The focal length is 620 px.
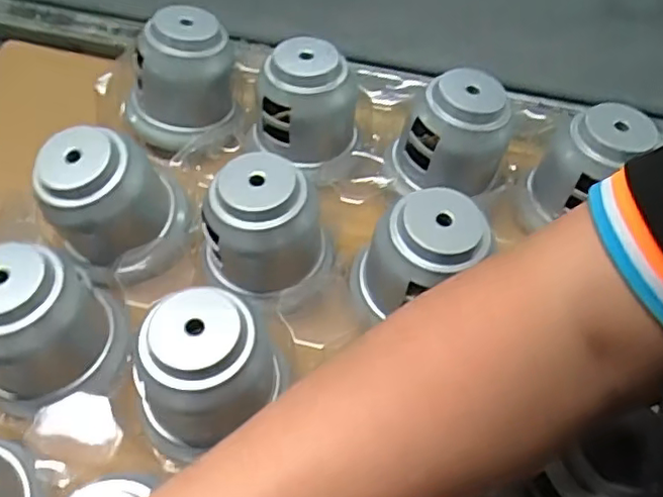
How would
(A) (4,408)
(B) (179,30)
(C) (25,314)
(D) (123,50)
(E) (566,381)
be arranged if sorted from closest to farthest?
(E) (566,381) < (C) (25,314) < (A) (4,408) < (B) (179,30) < (D) (123,50)

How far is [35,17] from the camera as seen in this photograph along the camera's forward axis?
0.760 meters

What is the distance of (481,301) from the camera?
228 millimetres

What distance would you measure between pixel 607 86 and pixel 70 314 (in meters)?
0.624

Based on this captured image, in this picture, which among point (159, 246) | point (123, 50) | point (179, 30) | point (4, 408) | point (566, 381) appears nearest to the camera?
point (566, 381)

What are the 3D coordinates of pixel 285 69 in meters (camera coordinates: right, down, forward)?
(-0.033, -0.128, 0.445)

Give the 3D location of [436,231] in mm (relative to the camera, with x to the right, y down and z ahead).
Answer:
(60, -10, 358)

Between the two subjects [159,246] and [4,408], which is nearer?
[4,408]

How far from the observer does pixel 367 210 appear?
0.450 metres

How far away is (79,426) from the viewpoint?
0.355m

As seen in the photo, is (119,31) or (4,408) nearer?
(4,408)

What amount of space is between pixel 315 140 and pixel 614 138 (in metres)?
0.209

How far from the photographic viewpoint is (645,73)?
0.712 meters

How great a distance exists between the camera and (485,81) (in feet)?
1.439

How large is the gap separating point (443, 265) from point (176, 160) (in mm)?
237

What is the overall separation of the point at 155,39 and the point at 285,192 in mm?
181

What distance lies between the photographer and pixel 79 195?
37.3 cm

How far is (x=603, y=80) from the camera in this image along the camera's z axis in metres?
0.711

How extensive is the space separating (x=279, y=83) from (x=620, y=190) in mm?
279

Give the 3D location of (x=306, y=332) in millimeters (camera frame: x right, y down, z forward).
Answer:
(-15, 50, 373)

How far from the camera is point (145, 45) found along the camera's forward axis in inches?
18.03

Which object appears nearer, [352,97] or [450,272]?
[450,272]

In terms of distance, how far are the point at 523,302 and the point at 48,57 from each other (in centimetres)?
70.5
